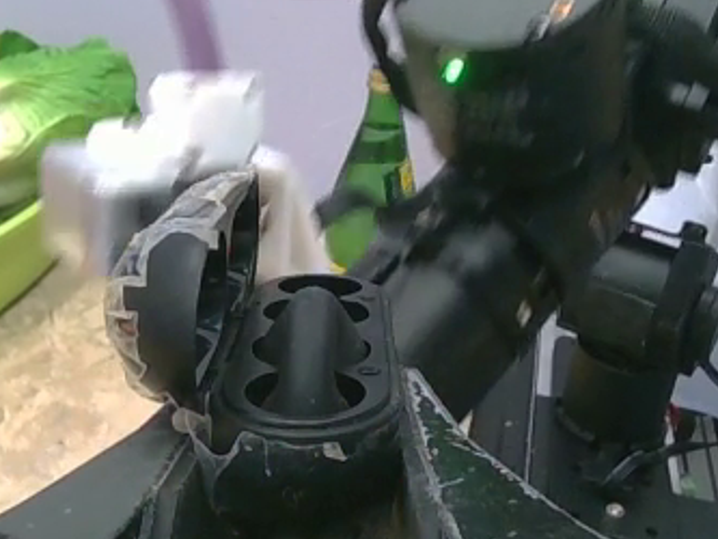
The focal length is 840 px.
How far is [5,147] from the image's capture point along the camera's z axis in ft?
1.88

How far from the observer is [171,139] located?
0.17 m

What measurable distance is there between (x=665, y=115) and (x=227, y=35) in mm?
586

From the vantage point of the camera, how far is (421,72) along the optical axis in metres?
0.20

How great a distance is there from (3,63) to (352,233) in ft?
0.96

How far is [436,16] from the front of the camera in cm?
19.4

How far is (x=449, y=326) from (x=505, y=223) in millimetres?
35

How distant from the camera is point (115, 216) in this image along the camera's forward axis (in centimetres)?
17.1

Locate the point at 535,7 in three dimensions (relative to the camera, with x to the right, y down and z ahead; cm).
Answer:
(3.9, -5.8, 18.6)

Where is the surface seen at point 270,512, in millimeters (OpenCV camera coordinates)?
(-10, 28, 99)

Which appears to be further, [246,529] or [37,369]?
[37,369]

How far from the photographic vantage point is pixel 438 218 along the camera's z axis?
0.799 ft

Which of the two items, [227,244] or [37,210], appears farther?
[37,210]

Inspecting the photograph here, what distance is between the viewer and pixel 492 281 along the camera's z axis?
0.23m

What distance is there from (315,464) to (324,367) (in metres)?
0.02

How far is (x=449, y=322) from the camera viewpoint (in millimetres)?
230

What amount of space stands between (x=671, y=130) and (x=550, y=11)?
9.7cm

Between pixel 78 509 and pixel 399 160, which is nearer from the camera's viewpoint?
pixel 78 509

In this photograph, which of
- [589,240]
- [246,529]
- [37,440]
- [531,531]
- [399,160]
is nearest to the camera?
[531,531]

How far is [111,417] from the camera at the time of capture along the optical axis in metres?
0.51

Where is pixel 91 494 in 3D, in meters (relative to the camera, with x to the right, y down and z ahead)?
(-0.028, 0.023, 0.088)

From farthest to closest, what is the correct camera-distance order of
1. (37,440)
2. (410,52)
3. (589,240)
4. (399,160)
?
(399,160), (37,440), (589,240), (410,52)

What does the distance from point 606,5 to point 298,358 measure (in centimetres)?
12.0
